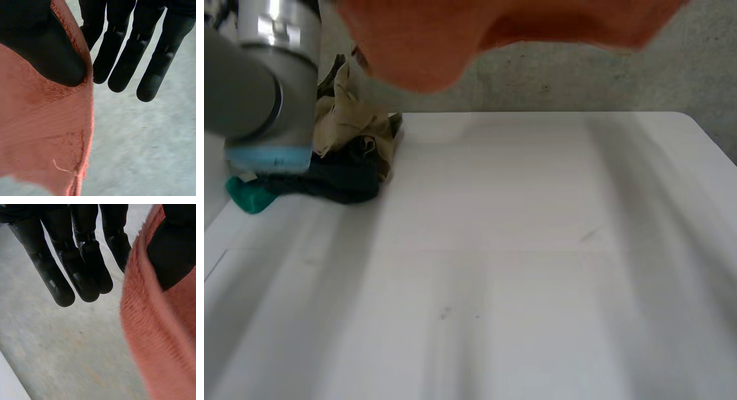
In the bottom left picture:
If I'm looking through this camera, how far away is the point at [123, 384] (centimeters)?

51.4 cm

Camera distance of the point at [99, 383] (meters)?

0.540 m

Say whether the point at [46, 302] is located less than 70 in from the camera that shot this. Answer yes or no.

Yes

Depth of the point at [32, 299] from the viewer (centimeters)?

78.6 cm

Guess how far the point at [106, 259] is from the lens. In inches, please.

28.9 in

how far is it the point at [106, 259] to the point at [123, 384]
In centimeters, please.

51.1 cm

